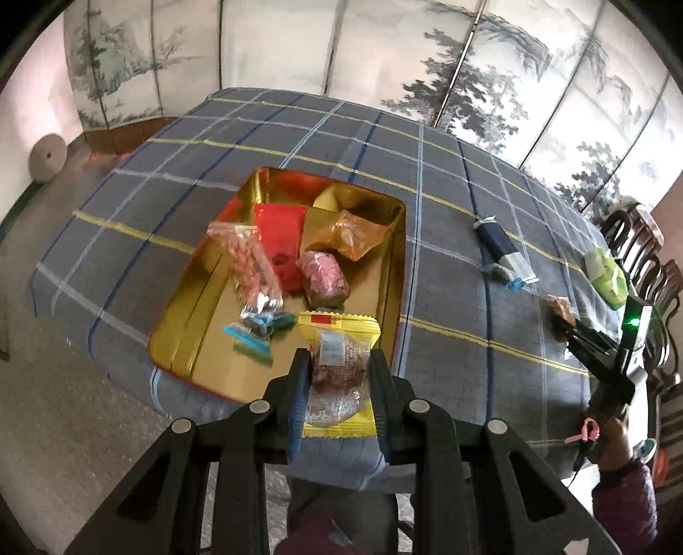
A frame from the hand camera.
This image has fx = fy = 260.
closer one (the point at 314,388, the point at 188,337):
point at 314,388
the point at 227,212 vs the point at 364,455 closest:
point at 364,455
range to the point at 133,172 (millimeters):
309
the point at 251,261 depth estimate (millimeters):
216
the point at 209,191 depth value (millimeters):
304
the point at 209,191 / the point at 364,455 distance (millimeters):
353
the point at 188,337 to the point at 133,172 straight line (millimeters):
342
